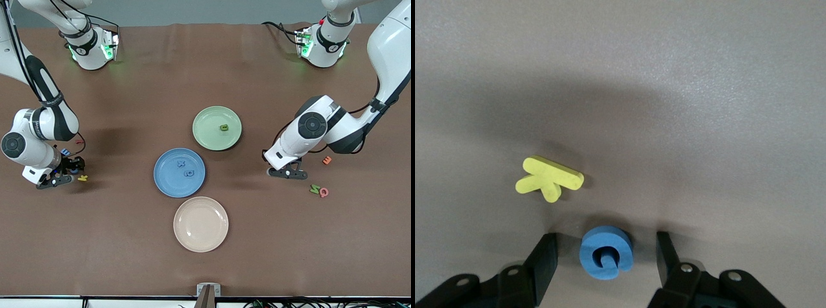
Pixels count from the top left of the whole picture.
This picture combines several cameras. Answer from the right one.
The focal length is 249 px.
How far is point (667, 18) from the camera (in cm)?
12.3
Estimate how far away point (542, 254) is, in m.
0.131
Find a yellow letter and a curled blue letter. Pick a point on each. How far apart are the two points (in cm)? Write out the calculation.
Yellow letter: at (548, 179), depth ≈ 13.6 cm
Curled blue letter: at (606, 252), depth ≈ 14.8 cm
Difference across the image ≈ 5.4 cm
Depth difference = 14.8 - 13.6 = 1.2 cm
Straight-line distance = sqrt(difference across the image^2 + depth difference^2) = sqrt(5.4^2 + 1.2^2) = 5.5 cm
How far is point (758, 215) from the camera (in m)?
0.145
